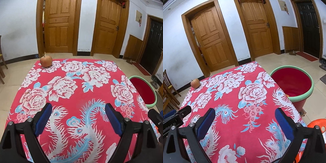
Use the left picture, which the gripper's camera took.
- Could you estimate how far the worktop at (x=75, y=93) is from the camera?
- Roughly 0.274 metres.
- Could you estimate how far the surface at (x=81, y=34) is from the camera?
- Roughly 1.554 metres.
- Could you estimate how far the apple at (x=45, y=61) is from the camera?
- Roughly 0.359 metres.
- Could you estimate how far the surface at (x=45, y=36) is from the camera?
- Roughly 1.655 metres.
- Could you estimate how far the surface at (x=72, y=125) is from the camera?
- Roughly 0.183 metres.
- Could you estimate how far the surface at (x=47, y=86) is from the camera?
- Roughly 0.284 metres.
